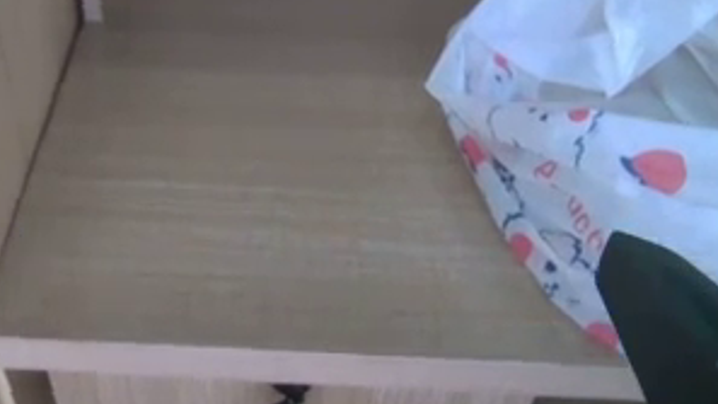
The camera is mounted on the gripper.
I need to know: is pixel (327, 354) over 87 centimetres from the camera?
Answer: no
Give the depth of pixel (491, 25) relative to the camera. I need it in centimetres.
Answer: The depth is 59.7 centimetres.
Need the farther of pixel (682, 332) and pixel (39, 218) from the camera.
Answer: Pixel (39, 218), I'd say.
